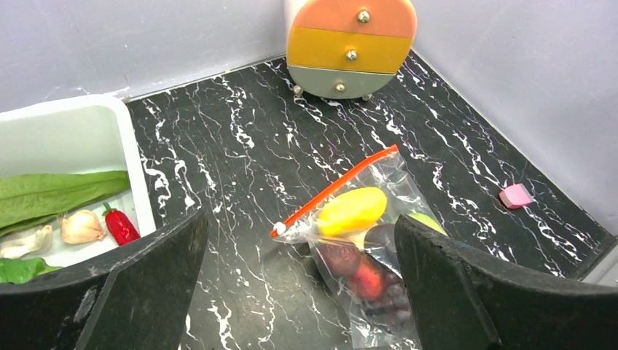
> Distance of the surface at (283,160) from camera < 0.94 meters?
Yep
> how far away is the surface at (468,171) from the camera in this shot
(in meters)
Approximately 0.651 meters
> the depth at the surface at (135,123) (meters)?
Approximately 0.581 meters
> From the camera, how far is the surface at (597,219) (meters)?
Approximately 0.643 meters
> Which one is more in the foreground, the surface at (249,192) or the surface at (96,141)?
The surface at (96,141)
